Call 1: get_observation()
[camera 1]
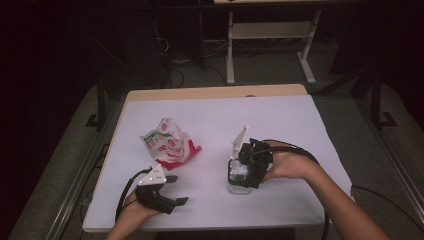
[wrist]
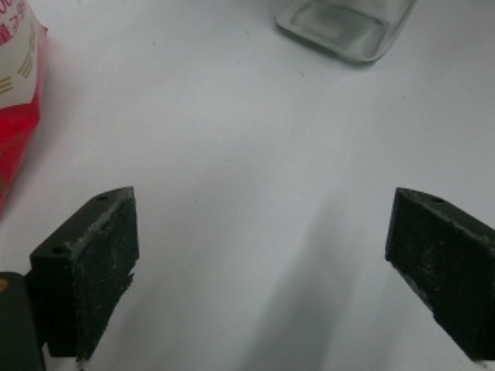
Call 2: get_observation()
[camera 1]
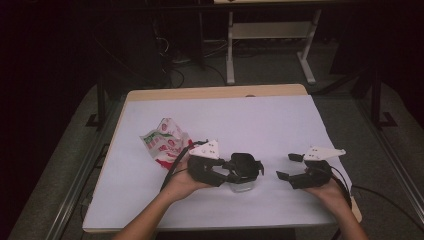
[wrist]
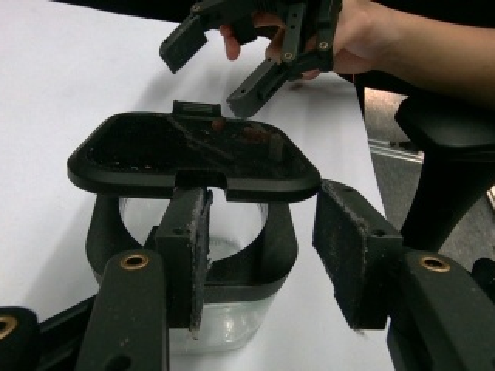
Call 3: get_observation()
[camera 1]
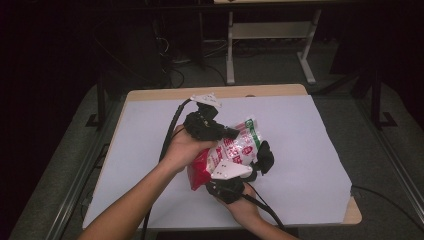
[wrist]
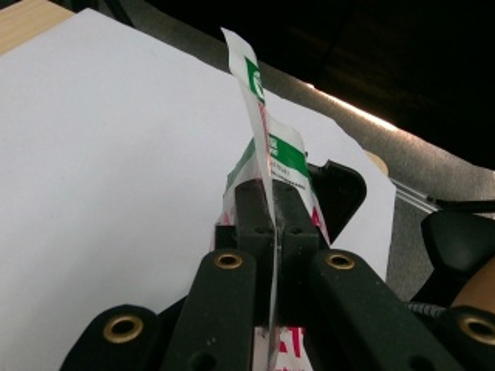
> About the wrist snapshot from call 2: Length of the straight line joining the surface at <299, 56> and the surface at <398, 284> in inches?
7.3
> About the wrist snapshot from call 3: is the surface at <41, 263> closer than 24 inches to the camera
yes
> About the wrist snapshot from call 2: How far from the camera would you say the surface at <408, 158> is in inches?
53.6
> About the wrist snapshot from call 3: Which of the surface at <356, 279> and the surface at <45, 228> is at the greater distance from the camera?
surface at <45, 228>
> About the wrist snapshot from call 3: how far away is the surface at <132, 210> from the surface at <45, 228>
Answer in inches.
2.9
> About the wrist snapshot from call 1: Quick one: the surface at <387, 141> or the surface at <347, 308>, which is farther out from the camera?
surface at <387, 141>
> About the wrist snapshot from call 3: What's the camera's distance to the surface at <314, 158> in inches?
16.7
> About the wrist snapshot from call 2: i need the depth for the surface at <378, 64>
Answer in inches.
12.6
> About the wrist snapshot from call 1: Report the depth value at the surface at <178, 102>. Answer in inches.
6.6
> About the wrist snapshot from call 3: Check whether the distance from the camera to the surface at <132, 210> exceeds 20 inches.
no
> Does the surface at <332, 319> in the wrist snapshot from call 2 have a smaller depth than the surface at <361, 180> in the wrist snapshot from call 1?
no
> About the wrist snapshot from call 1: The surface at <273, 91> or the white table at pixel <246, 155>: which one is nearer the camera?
white table at pixel <246, 155>
